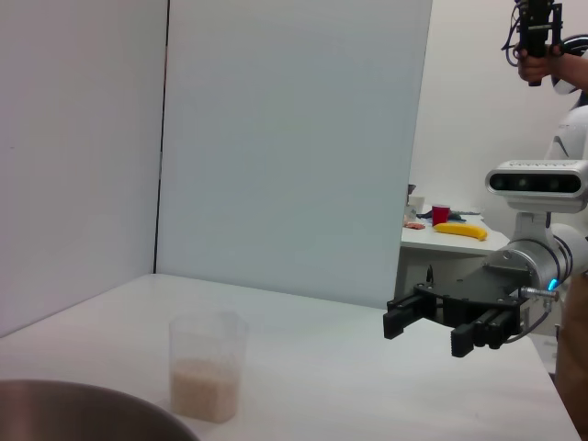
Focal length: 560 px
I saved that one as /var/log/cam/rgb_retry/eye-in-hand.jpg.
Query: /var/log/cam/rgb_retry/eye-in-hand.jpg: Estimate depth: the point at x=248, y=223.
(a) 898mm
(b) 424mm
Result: a
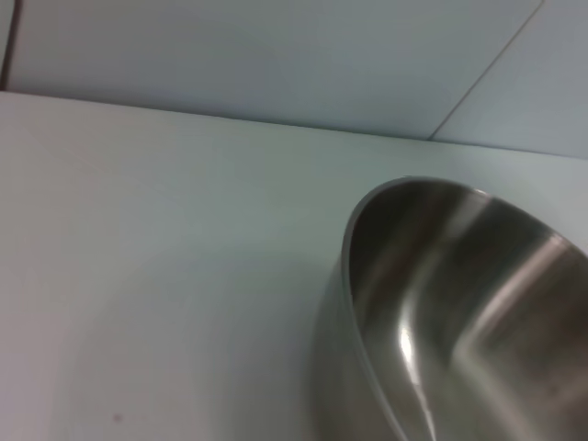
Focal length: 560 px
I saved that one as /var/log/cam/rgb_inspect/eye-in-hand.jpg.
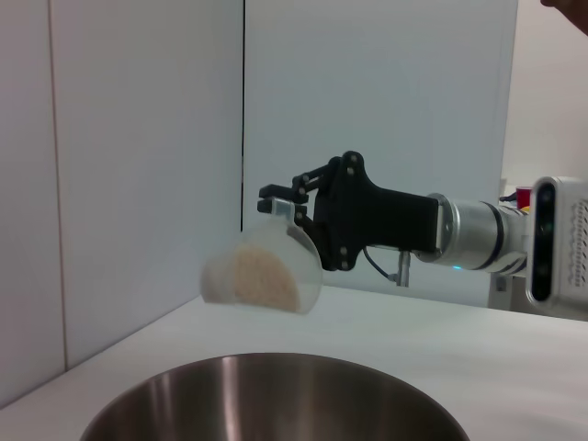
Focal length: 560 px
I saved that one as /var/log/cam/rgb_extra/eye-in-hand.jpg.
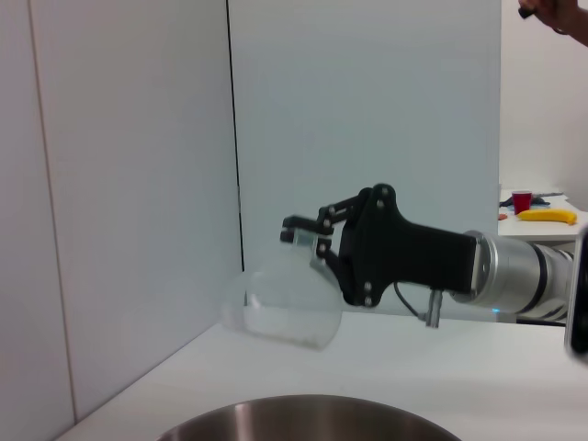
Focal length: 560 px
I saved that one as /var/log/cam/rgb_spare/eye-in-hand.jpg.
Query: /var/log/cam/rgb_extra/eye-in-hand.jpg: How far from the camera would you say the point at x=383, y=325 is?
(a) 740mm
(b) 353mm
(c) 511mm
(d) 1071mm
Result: a
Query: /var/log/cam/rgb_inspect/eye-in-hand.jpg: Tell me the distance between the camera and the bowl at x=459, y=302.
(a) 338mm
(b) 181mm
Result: a
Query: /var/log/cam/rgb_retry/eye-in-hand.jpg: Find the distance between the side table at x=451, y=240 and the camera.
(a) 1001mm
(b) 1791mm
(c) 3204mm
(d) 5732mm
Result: b
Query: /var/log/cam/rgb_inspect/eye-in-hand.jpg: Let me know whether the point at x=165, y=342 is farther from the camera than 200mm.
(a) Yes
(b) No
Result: a
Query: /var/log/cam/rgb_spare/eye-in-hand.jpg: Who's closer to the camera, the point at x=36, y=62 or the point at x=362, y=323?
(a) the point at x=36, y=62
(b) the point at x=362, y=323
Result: a
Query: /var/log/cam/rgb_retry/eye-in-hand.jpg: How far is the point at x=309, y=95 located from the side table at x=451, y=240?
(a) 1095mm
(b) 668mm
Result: a
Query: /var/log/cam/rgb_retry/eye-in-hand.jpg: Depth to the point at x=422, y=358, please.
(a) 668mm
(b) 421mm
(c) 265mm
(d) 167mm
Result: a
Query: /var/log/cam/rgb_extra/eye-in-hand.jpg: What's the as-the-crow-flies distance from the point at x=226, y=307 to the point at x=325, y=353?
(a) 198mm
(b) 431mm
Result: a
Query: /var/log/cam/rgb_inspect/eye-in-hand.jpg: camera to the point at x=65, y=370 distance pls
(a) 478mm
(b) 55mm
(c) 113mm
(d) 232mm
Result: d
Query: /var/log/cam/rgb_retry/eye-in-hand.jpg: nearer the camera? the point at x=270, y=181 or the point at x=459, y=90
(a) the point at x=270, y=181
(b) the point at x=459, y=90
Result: a
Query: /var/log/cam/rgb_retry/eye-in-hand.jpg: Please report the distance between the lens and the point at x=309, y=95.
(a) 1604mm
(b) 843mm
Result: b
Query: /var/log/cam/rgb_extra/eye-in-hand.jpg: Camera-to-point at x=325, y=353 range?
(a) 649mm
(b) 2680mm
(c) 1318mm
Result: a
